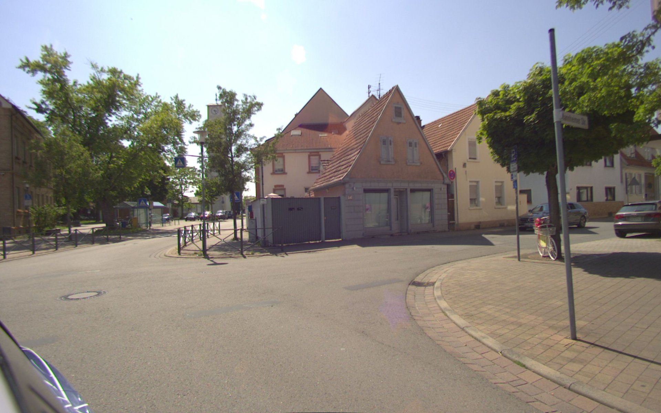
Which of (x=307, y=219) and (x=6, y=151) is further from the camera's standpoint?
(x=6, y=151)

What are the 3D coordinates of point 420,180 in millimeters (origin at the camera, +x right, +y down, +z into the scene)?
(5072, -1298, 18396)

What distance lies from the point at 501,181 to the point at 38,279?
898 inches

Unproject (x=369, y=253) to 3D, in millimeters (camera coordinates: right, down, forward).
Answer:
(1525, 1588, 11780)

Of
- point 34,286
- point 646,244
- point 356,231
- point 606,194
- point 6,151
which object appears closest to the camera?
point 34,286

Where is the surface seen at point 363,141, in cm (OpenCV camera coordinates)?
(187, -301, 1681)

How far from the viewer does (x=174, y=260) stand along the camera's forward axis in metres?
12.6

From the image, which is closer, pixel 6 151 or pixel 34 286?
pixel 34 286

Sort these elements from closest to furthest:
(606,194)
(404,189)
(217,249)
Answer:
1. (217,249)
2. (404,189)
3. (606,194)

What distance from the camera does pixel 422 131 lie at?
18.5 m

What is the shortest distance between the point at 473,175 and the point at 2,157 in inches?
1302

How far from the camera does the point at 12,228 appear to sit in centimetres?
2600

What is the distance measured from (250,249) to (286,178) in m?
20.3

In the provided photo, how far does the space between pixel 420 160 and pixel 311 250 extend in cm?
855

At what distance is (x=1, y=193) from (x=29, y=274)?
22.5 m

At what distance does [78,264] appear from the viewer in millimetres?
11452

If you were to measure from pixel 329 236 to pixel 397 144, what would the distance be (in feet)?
19.8

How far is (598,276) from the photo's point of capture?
654 centimetres

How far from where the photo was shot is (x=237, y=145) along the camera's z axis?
1956cm

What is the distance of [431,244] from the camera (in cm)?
1363

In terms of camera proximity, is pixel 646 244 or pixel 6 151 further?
pixel 6 151

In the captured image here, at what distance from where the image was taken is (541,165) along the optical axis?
32.0 feet

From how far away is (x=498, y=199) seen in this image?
72.6ft
